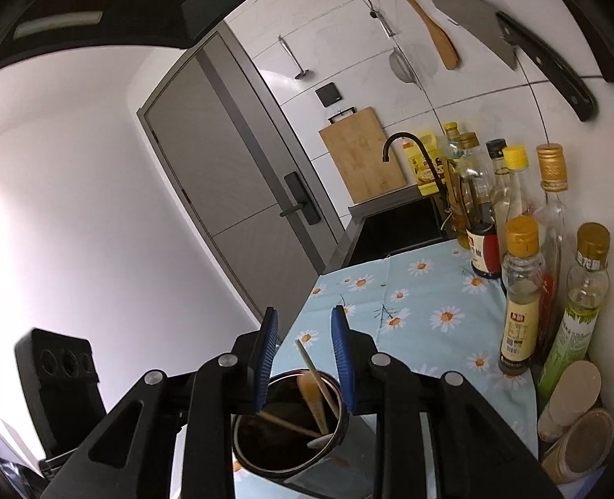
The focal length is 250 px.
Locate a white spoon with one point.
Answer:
(318, 440)

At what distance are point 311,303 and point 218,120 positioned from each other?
1084mm

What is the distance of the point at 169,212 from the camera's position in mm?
1449

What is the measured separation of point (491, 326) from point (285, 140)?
1077 millimetres

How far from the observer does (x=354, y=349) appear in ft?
0.28

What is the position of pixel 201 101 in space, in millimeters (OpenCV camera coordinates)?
(-583, -827, 1096)

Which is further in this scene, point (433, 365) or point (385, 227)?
point (385, 227)

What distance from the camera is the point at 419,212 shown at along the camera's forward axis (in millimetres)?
916

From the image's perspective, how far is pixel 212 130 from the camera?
1174 mm

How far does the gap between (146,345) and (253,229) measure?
0.94m

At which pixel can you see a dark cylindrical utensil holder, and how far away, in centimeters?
(290, 440), 17.4 centimeters

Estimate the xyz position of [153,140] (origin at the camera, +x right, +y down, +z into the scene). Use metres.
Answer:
(-1.037, -0.742, 1.315)

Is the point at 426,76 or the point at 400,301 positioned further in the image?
the point at 426,76

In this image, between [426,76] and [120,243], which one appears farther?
[120,243]

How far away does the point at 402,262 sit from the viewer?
1.916ft

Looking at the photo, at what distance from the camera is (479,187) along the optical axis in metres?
0.32

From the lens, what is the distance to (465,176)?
33.1 cm

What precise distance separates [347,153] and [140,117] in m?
1.46

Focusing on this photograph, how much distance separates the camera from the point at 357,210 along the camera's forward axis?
107.9 centimetres
